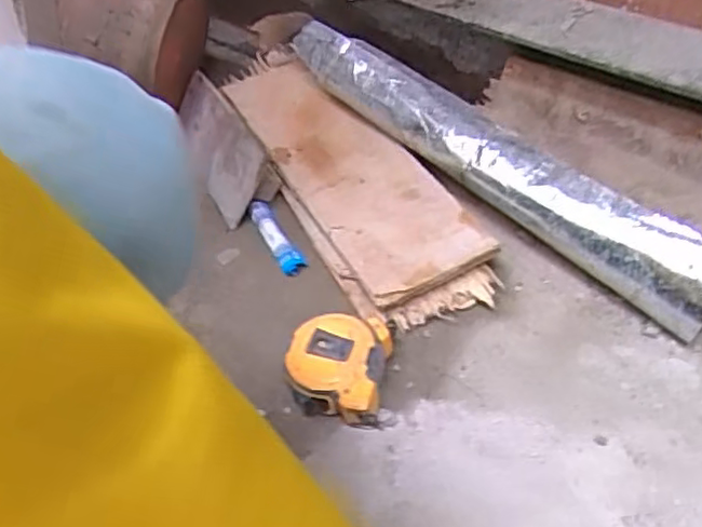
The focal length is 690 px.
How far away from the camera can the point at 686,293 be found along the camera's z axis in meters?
0.517

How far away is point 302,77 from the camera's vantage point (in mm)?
759

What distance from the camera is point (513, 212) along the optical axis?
610 millimetres

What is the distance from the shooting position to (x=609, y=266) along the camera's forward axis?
1.819 feet

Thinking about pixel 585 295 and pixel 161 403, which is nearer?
pixel 161 403

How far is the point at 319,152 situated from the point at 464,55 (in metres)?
0.180

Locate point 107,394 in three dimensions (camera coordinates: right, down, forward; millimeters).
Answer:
(-53, 29, 150)

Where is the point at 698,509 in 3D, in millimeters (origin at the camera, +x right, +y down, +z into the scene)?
(231, 163, 456)

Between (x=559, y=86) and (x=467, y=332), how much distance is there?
0.792 feet

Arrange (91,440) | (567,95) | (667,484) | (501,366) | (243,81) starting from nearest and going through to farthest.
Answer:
(91,440), (667,484), (501,366), (567,95), (243,81)

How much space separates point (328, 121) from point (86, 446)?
602 mm

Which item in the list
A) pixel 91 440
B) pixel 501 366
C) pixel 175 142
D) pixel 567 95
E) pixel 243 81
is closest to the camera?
pixel 91 440

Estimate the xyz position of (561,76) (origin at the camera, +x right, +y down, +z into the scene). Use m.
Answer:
(0.190, -0.170, 0.621)

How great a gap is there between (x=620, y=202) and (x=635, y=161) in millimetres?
66

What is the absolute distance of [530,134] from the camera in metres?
0.646

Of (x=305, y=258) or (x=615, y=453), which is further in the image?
(x=305, y=258)

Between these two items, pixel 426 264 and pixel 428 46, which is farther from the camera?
pixel 428 46

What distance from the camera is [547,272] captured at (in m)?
0.603

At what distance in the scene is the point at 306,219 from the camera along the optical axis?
650mm

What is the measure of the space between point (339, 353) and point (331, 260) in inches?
4.75

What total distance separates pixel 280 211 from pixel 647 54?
353mm

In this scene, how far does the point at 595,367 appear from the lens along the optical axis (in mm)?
540

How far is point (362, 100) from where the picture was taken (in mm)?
689
